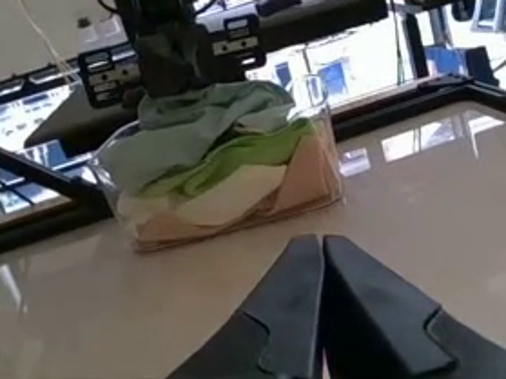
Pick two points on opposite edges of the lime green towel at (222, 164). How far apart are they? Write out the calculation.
Physical span ≈ 18.0 cm
Opposite edges: (142, 194), (310, 133)
Span in pixels = √((310 - 142)² + (194 - 133)²) = 179 px
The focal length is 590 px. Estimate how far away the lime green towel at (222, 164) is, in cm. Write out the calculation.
Distance from the camera = focal length × physical span / span in pixels = 590 × 18.0 / 179 = 59.3 cm
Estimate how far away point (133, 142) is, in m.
0.60
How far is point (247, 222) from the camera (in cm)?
59.6
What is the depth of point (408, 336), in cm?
6.8
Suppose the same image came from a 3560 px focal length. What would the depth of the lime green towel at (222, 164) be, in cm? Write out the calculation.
Distance from the camera = focal length × physical span / span in pixels = 3560 × 18.0 / 179 = 358.0 cm
